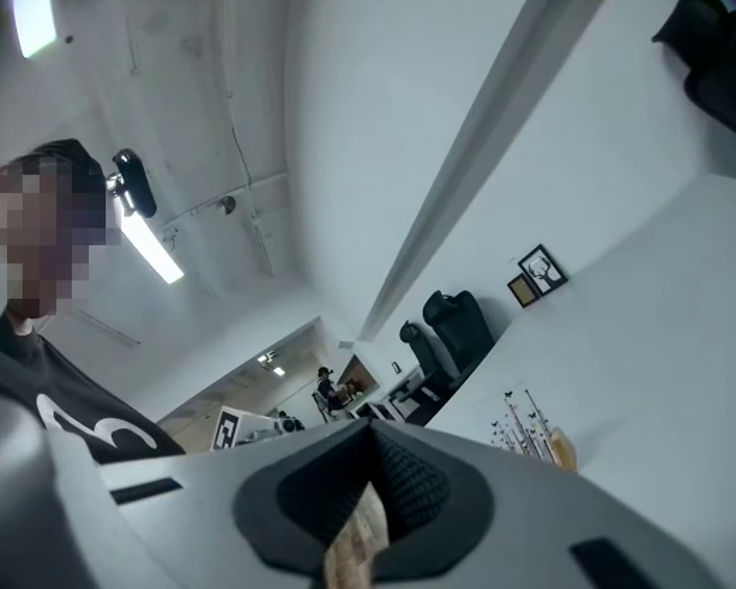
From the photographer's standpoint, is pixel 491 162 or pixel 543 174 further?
pixel 491 162

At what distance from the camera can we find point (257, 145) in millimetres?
1543

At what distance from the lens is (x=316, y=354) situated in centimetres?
473.4

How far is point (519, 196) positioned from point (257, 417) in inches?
41.67

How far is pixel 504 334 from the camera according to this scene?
0.829 meters

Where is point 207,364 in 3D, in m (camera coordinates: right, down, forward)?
(-2.066, 0.840, 2.304)

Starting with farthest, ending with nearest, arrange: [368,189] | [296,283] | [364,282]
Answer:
[296,283] > [364,282] > [368,189]

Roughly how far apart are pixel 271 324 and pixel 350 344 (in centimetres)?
111.0

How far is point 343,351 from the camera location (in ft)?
11.299

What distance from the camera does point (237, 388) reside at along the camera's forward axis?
13.365ft

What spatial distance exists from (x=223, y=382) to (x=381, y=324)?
220.4 cm

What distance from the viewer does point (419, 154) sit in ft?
2.783

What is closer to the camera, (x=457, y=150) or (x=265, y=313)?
(x=457, y=150)

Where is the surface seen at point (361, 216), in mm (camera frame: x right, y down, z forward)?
(-45, -521, 1395)

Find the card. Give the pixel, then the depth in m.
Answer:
(525, 426), 0.184 m

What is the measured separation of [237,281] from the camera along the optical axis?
2.871 m

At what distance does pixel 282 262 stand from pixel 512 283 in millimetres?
2866

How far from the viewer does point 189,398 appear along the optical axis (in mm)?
2043
